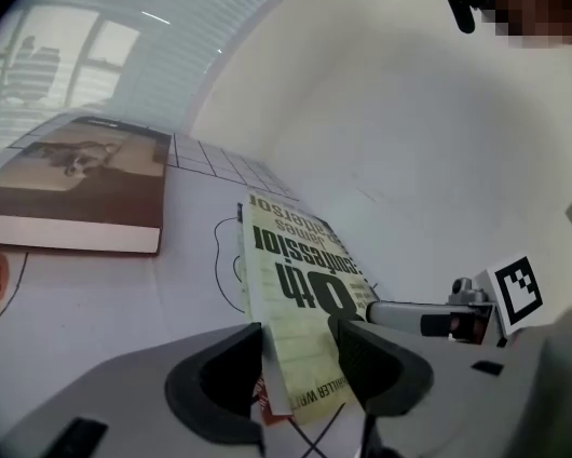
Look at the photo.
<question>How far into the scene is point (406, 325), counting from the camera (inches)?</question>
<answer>4.1 in.</answer>
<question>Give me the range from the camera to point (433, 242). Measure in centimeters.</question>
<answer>It's about 25.9 cm away.</answer>
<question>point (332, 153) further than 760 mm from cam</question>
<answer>No.</answer>
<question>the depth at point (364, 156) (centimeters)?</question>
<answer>It's about 36.3 cm away.</answer>
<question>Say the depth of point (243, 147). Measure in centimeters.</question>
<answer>Roughly 49.0 cm.</answer>
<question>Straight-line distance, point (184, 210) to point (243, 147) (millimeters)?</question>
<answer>Just about 401 mm.</answer>
